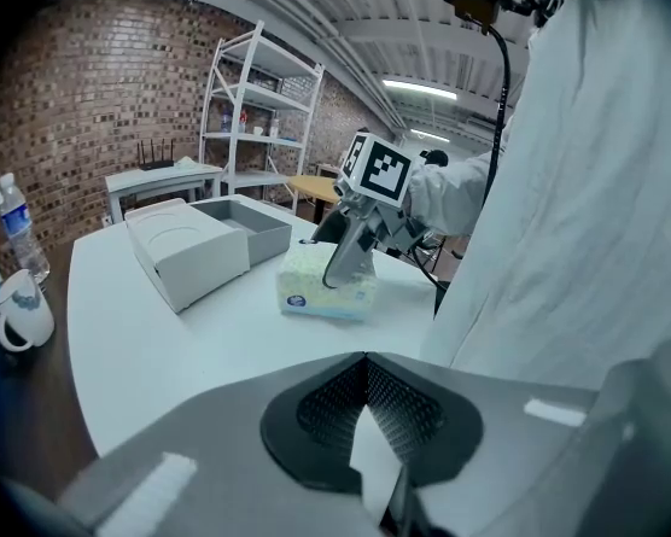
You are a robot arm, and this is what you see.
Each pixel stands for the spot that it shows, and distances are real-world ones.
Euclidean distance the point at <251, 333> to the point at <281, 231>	21.0 cm
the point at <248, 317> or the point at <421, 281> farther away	The point at <421, 281>
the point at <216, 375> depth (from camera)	16.4 cm
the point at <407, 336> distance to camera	25.2 cm
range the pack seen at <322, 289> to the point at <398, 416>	17.4 cm
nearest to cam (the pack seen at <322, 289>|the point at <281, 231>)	The pack seen at <322, 289>
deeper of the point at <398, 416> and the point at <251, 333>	The point at <251, 333>
